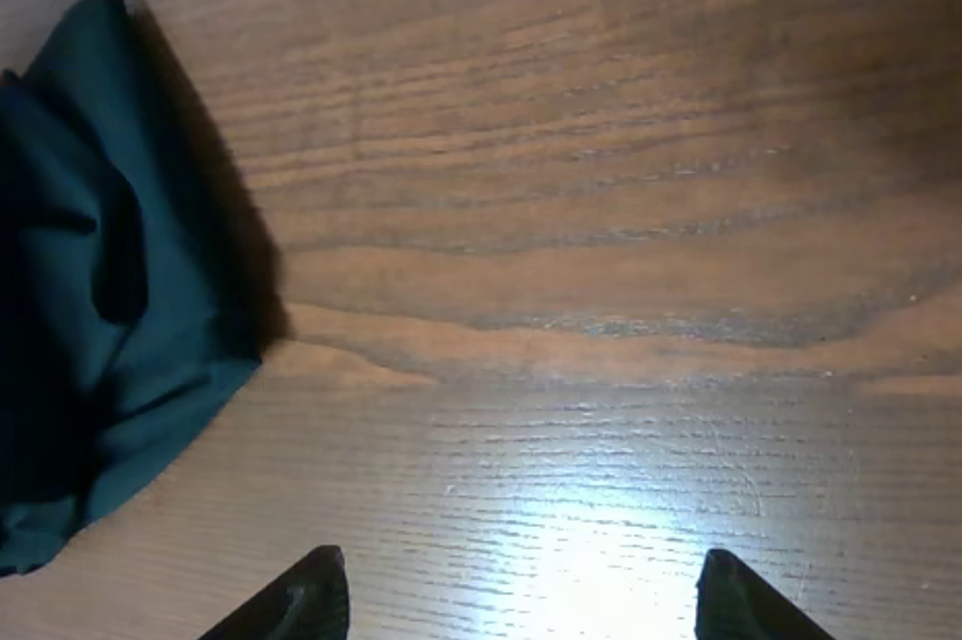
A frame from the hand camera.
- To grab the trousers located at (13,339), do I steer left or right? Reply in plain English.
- From the hand's current position, the trousers located at (13,339) is to the left.
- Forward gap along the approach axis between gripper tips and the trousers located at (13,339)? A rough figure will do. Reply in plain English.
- The gripper's remaining advance to be level with the trousers located at (13,339) is 19cm.
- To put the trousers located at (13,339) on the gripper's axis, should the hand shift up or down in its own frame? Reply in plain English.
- In the gripper's own frame, pointing straight at the trousers located at (13,339) requires the gripper to move down.
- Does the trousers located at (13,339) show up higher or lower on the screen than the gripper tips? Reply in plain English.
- In the photo, the trousers located at (13,339) appears higher than the gripper tips.
